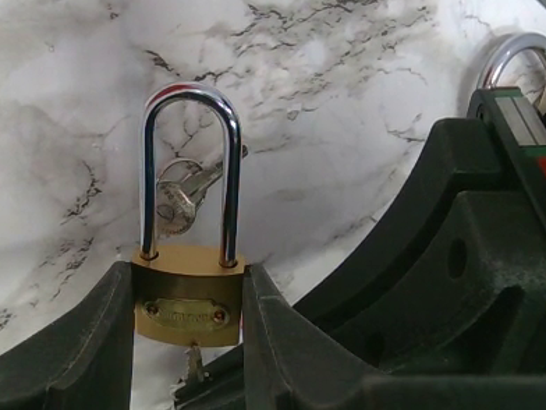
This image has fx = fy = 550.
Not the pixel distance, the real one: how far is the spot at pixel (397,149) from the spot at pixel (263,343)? ~17.0 cm
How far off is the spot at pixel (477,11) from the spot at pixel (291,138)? ~10.6 cm
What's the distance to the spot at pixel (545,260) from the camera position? ~9.7 cm
